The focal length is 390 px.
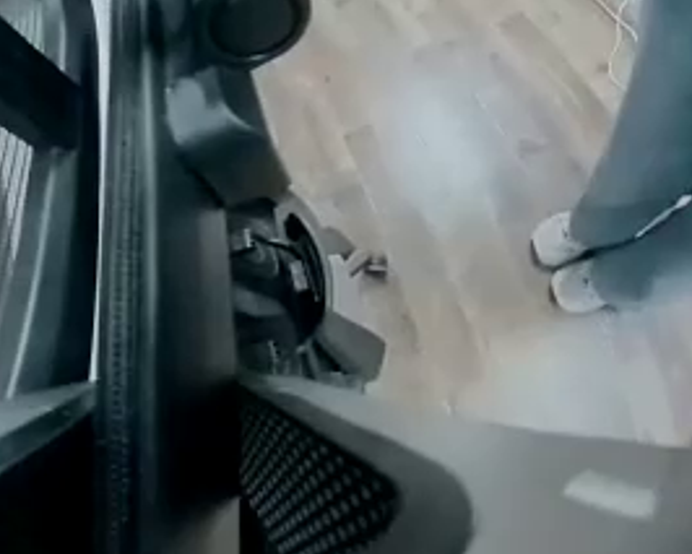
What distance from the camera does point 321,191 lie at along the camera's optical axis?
112.8cm

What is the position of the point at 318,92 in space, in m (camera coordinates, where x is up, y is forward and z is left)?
(0.573, 1.185, 0.054)

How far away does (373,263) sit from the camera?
1042 millimetres

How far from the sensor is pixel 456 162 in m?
1.077

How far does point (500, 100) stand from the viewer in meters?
1.080

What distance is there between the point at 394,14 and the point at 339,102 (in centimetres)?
37.4

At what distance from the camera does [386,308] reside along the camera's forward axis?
1049mm

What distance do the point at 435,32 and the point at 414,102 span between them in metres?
0.264

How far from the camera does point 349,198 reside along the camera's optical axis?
3.647 feet

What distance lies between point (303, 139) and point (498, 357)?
77.8 cm

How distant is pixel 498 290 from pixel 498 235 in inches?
5.10

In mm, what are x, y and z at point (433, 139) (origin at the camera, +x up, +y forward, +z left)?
(361, 1101, -252)

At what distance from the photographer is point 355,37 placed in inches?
47.09

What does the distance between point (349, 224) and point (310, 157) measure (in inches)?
9.40

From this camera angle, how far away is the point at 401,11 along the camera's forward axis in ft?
3.876

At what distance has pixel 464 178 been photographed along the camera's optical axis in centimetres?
106.6

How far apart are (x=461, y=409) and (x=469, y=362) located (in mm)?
106

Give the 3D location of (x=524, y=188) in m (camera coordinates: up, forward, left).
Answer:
(0.201, 1.036, -0.454)
